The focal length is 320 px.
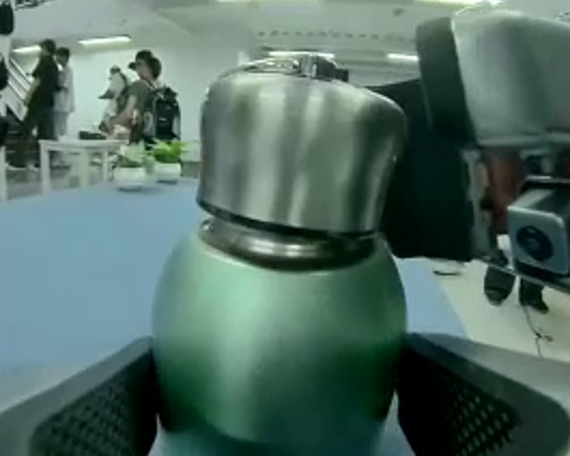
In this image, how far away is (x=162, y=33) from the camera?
463.2cm

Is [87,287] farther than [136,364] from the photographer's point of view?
Yes

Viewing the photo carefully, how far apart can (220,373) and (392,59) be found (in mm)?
5625

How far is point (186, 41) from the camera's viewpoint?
15.355ft

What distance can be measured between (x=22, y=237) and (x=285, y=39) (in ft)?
17.57

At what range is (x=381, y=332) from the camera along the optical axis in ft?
0.28

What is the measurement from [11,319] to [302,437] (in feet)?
0.68

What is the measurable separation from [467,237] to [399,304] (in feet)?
0.26

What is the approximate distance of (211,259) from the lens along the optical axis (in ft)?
0.26

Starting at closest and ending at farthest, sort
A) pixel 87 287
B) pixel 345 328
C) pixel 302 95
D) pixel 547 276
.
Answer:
pixel 302 95
pixel 345 328
pixel 547 276
pixel 87 287

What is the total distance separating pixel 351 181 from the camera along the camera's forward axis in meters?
0.08

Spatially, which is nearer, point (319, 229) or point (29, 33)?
point (319, 229)

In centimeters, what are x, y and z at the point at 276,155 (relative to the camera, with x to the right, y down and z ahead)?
(-0.2, -1.8, 7.8)

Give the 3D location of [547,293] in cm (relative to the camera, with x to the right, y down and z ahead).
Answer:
(196.9, 54.7, 209.3)

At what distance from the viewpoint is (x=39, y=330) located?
17.4cm

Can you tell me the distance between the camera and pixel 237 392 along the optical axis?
8.0cm

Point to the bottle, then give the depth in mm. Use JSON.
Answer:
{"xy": [276, 373], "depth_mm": 81}

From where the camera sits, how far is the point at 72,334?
17.8cm
